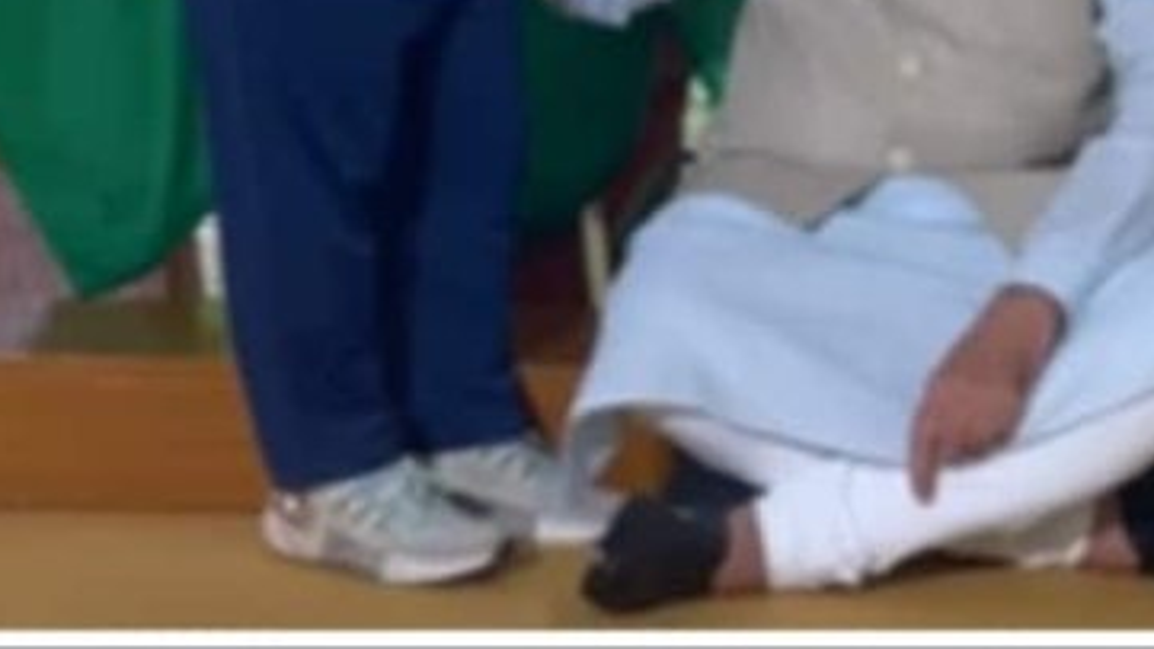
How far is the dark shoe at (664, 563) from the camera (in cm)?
305.3
